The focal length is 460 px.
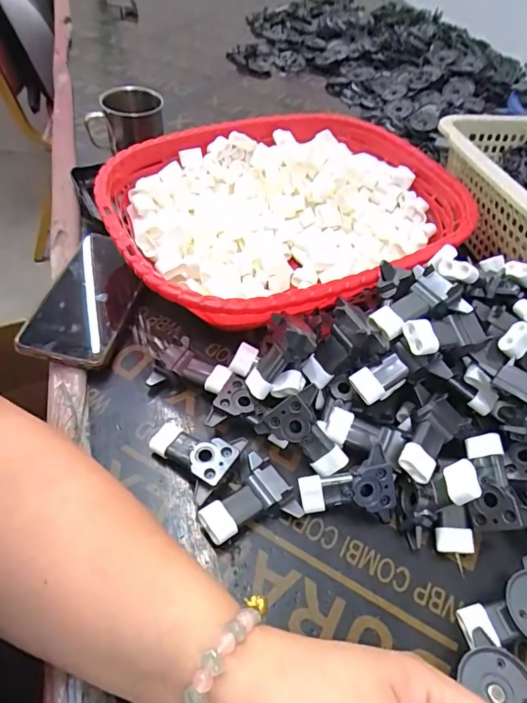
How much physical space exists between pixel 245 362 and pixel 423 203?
0.918 feet

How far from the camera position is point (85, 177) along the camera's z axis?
54.2 centimetres

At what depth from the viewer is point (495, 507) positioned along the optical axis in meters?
0.32

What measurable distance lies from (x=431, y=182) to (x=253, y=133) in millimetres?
205

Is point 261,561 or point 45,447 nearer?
point 45,447

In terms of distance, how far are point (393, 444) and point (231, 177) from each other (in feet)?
1.09

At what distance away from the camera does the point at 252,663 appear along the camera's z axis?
0.19 metres

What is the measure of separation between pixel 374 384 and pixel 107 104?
0.47 meters

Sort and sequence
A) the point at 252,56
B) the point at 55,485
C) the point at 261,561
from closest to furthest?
the point at 55,485 → the point at 261,561 → the point at 252,56

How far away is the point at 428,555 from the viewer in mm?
325

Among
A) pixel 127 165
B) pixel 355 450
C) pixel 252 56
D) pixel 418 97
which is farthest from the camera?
pixel 252 56

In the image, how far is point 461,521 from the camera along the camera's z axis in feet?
1.07

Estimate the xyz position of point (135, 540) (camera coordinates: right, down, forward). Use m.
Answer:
(-0.067, 0.099, 0.239)

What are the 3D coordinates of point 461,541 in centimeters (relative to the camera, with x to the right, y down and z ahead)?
(13.9, 13.3, 31.9)

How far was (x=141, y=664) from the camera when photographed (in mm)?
205

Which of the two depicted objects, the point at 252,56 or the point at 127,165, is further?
the point at 252,56

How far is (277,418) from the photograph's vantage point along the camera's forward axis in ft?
1.12

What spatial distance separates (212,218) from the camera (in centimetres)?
47.1

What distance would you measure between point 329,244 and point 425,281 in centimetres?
16.9

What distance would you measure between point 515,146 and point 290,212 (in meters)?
0.30

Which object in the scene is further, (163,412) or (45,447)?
(163,412)

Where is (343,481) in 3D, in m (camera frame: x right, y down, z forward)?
(0.057, 0.093, 0.326)

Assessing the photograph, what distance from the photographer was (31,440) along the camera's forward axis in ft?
0.91
